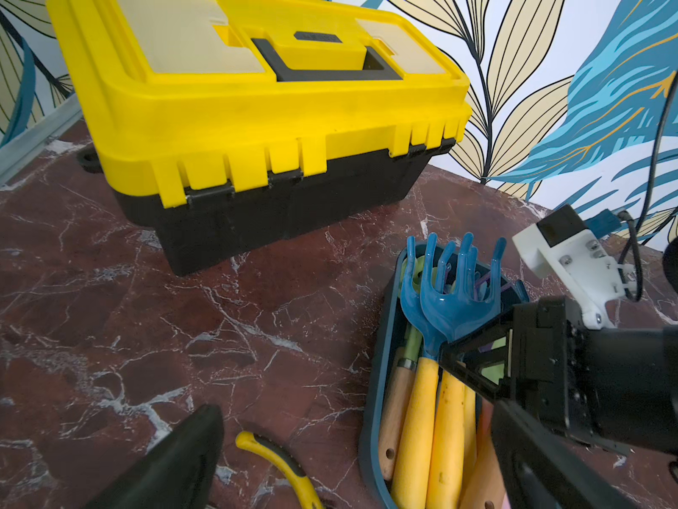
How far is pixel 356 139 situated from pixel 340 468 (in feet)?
0.87

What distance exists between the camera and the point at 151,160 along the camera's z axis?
0.545 feet

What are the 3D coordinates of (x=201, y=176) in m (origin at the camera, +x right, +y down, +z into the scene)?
(-0.085, -0.046, 0.185)

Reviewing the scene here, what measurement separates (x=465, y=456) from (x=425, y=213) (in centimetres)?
31.4

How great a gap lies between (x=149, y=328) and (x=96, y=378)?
0.153ft

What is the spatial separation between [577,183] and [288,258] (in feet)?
1.88

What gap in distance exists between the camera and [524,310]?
0.555 feet

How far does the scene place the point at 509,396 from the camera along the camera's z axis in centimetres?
16.2

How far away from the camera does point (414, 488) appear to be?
20.7cm

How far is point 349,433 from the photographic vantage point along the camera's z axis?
262 mm

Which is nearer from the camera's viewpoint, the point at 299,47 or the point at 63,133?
the point at 299,47

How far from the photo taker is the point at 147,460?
0.233 ft

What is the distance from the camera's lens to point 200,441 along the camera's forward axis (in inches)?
3.36

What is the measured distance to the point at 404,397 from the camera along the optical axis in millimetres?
245

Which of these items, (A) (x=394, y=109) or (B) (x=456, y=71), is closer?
(A) (x=394, y=109)

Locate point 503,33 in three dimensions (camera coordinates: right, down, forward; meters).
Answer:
(0.227, -0.285, 0.377)

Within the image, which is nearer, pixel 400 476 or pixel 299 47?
pixel 400 476

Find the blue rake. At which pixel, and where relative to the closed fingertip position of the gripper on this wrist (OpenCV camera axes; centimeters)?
(447,304), offset (9.5, -0.7, 16.4)
